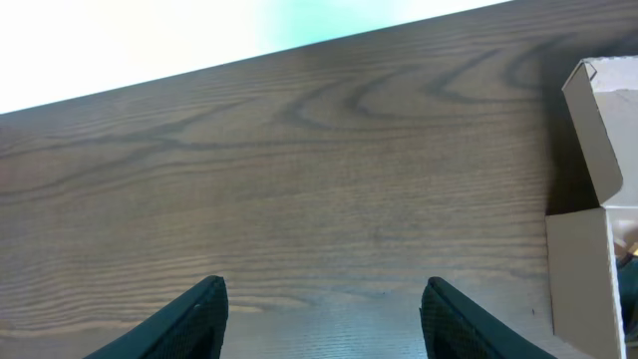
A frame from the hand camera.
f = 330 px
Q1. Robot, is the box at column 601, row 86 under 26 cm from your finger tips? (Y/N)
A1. N.

